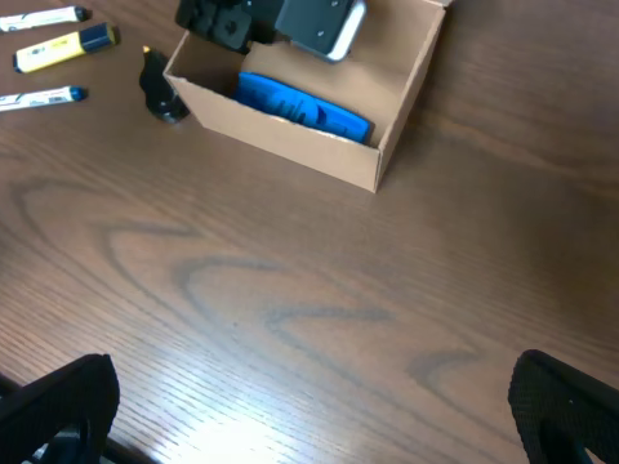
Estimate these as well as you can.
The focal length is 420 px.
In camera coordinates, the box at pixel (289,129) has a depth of 34.0 cm.
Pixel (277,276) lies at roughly 39.4 cm from the camera.
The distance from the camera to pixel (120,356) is 39.1 cm.
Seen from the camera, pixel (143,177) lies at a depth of 42.9 cm.
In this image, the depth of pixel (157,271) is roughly 40.6 cm.
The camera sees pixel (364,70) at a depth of 43.2 cm.
